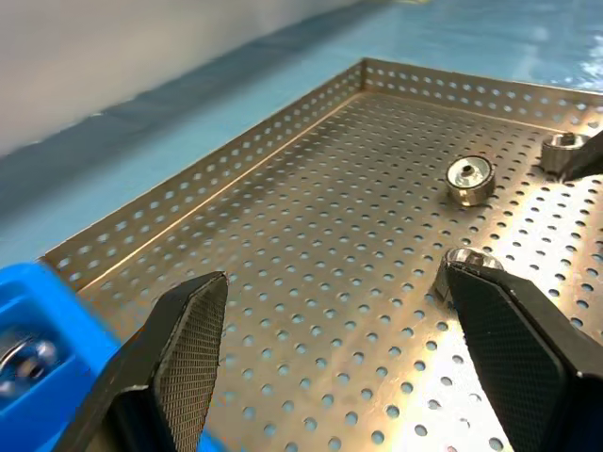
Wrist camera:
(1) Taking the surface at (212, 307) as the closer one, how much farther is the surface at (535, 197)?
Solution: The surface at (535, 197) is farther by 8.3 inches.
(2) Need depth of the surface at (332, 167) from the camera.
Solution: Around 14.4 inches.
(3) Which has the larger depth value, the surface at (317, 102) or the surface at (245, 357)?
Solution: The more distant is the surface at (317, 102).
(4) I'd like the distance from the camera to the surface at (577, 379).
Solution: Roughly 2.3 inches from the viewpoint.
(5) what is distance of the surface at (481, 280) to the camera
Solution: It's about 3.4 inches away.
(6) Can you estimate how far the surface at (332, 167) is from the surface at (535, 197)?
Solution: About 7.0 inches, straight-line.
